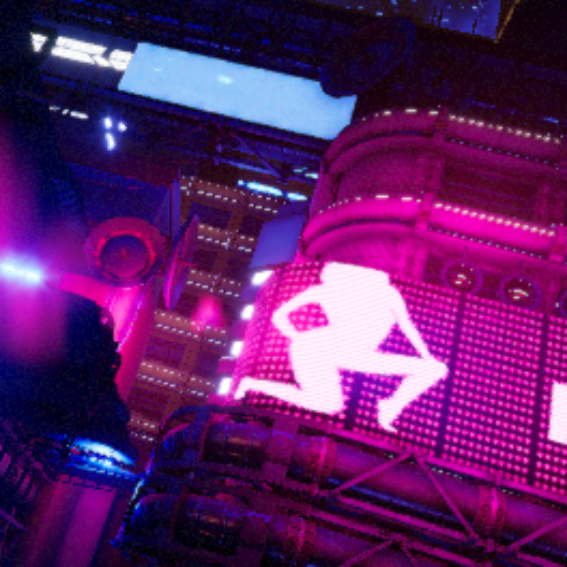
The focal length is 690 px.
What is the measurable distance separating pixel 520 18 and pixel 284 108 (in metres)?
42.0

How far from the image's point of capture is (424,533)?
68.8ft

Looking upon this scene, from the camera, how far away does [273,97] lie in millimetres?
39064

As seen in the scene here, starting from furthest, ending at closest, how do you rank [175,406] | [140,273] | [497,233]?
[175,406] → [140,273] → [497,233]

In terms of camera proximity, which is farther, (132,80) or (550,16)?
(550,16)

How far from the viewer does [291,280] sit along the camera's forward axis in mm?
26266

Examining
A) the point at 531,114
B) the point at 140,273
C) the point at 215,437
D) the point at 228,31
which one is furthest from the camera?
the point at 531,114

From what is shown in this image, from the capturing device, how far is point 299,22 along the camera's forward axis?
4018cm

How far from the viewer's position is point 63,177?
8999mm

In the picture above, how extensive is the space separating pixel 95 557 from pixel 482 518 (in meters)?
20.1

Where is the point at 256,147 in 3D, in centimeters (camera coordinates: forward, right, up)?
(3950, -181, 768)

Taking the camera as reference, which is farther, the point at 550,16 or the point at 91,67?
the point at 550,16

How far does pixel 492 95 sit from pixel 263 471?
2841 centimetres

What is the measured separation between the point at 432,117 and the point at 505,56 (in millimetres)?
11874

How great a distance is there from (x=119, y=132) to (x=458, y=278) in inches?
905

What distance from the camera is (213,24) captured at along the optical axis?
41.6 meters

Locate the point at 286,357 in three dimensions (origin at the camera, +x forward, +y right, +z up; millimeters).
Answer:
(24296, -59, -2612)

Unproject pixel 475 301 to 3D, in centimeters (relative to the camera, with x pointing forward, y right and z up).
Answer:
(2570, 650, -69)

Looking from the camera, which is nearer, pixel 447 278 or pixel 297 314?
pixel 297 314

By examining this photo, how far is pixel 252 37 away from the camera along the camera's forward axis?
134 ft

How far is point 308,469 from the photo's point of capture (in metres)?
20.8

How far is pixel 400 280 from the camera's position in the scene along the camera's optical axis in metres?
25.7

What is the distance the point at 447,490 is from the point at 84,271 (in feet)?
46.1
